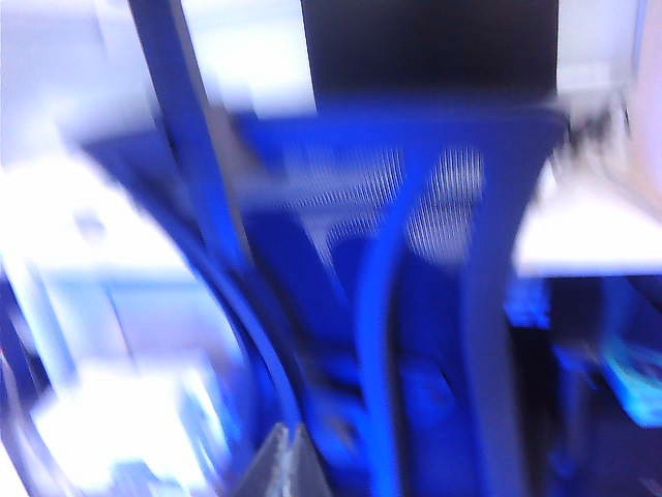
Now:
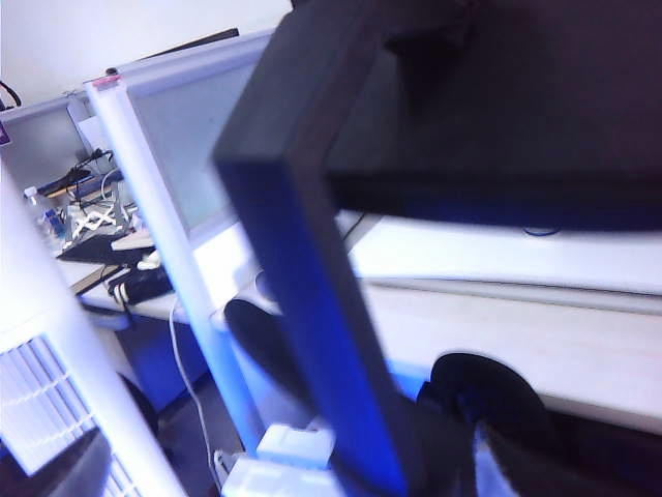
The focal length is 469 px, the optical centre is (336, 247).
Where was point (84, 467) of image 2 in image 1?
on the gripper
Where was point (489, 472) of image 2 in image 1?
on the gripper
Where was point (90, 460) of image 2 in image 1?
on the gripper
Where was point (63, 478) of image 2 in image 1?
on the gripper
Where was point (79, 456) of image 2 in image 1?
on the gripper
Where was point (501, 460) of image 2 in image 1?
on the gripper
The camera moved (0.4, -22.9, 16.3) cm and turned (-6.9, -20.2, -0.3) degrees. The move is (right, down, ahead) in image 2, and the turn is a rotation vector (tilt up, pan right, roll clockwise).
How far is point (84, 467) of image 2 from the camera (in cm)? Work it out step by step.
Match in image 1: it moves with the camera, so can't triangulate
Estimated depth: about 8.5 cm
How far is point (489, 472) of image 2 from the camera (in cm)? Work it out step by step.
Match in image 1: it moves with the camera, so can't triangulate
Estimated depth: about 9.2 cm
